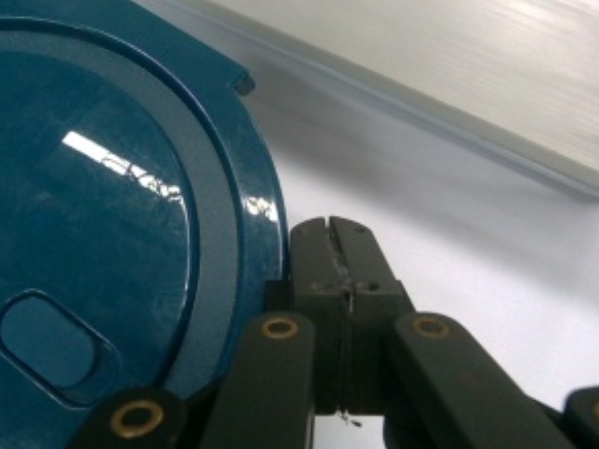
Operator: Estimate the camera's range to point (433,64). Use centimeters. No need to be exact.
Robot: 18
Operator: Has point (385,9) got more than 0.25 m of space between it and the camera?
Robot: nope
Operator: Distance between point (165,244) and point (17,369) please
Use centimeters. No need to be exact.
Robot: 4
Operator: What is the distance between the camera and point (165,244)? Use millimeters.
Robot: 91
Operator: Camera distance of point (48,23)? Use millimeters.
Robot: 97
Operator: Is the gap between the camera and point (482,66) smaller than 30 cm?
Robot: yep
